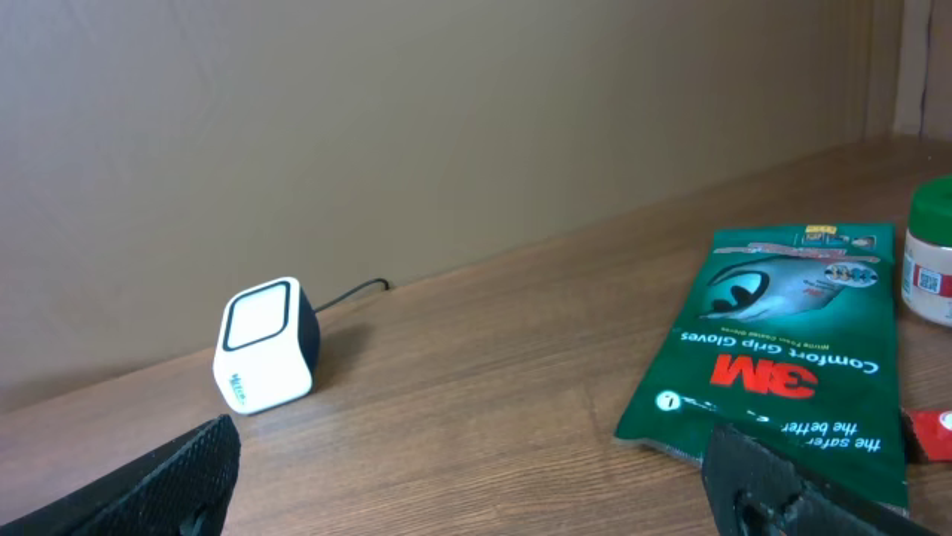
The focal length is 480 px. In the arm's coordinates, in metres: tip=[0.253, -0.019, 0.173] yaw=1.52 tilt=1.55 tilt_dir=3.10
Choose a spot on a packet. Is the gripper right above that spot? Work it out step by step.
Packet: pixel (775, 364)
Spot straight below the gripper: below the image
Error right in the image ~ 0.152 m
Error up in the image ~ 0.185 m
Image right, in the arm's axes = (cos(yaw), sin(yaw)) = (cos(1.52), sin(1.52)) = (0.051, 0.999)
Image up, in the arm's axes = (-sin(yaw), cos(yaw)) = (-0.999, 0.051)
Move = error right * image right + error up * image up = 0.152 * (0.051, 0.999) + 0.185 * (-0.999, 0.051) = (-0.177, 0.161) m
Target = tip + move = (0.253, -0.019) + (-0.177, 0.161) = (0.076, 0.142) m
Length of the move = sqrt((-0.177)**2 + 0.161**2) = 0.239 m
Lined up (within 0.02 m)? 0.239 >= 0.02, so no
